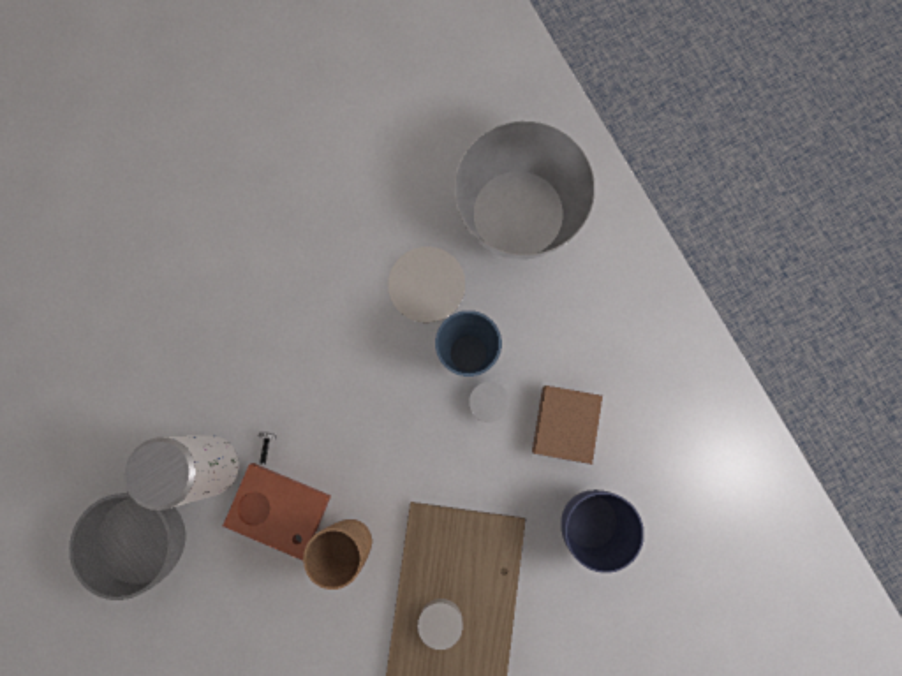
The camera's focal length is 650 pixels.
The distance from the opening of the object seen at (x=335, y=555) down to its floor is 88 millimetres.
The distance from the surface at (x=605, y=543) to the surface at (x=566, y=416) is 142 millimetres.
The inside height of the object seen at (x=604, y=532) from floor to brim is 72 millimetres.
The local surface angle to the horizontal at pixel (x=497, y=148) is 77°.
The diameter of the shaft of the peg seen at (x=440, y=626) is 45 millimetres.
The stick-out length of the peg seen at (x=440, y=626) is 17 millimetres.
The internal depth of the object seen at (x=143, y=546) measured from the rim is 38 millimetres.
